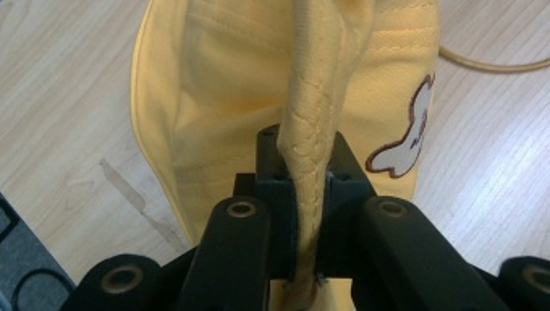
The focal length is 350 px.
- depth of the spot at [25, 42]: 0.311 m.
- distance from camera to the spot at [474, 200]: 0.253 m.
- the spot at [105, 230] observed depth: 0.280 m.
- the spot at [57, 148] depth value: 0.294 m.
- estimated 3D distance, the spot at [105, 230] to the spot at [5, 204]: 0.950 m.
